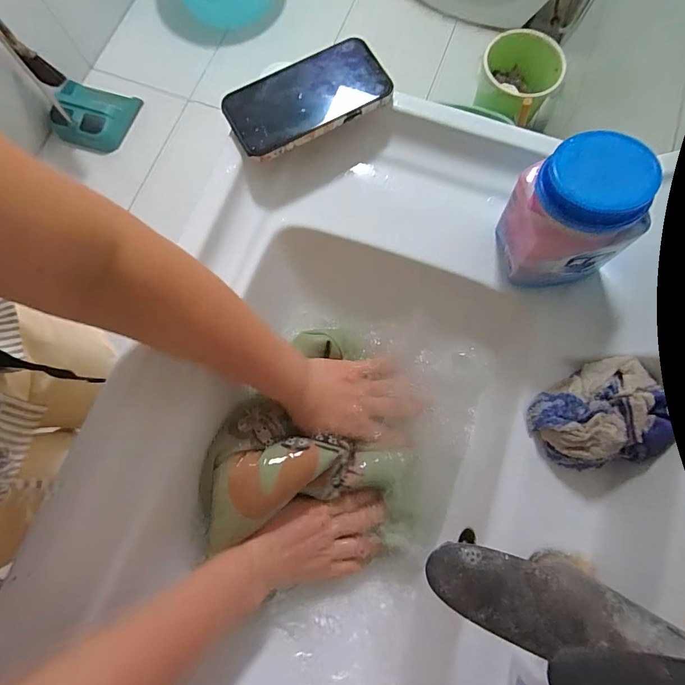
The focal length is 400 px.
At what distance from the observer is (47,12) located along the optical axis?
1341 millimetres

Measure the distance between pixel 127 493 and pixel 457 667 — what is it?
12.83 inches

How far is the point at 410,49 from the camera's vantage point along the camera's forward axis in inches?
63.77

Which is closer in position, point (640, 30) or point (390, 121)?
point (390, 121)

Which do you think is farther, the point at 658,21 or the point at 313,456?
the point at 658,21

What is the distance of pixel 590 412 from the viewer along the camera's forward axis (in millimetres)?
325

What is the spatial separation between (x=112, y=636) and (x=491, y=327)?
0.427 m

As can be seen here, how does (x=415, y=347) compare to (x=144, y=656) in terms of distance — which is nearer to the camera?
(x=144, y=656)

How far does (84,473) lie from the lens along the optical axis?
0.343 meters

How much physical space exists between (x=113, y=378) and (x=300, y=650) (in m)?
0.332

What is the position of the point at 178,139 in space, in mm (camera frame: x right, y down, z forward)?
(-630, -781, 1542)

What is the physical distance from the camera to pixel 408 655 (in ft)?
1.328

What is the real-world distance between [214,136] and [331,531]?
1.595m

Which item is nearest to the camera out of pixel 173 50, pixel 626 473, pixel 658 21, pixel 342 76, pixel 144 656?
pixel 144 656

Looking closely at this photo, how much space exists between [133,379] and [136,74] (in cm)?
168.4

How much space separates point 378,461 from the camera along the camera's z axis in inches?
16.89

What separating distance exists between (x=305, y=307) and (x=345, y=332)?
0.056 meters

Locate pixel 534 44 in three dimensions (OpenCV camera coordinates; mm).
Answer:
(566, -876, 1179)

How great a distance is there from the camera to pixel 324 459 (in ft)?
1.312

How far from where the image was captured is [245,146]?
1.301ft

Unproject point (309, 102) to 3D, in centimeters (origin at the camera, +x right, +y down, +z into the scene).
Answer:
(-3.3, -24.2, 40.3)

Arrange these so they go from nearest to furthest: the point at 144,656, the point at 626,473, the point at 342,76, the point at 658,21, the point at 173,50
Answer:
the point at 144,656 → the point at 626,473 → the point at 342,76 → the point at 658,21 → the point at 173,50

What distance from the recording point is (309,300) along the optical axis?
1.534 feet
